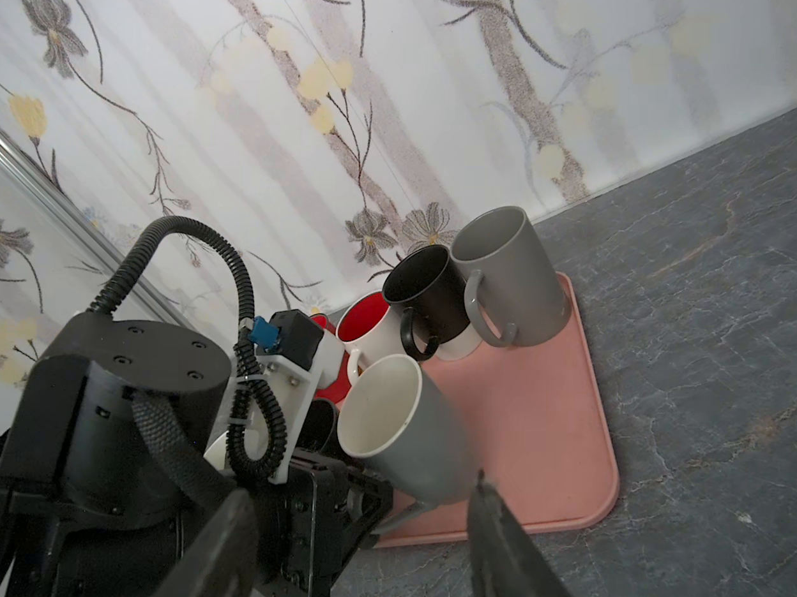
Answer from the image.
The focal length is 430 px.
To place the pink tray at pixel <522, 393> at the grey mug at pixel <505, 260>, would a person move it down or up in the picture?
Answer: Up.
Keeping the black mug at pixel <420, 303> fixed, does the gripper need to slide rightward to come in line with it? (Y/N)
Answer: Y.
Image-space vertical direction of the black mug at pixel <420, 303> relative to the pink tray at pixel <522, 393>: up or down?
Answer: Up.
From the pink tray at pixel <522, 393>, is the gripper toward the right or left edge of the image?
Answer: Left.
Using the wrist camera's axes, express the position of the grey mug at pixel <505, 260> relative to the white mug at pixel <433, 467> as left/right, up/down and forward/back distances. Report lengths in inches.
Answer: Right 3.1 inches / up 5.7 inches / forward 2.8 inches.
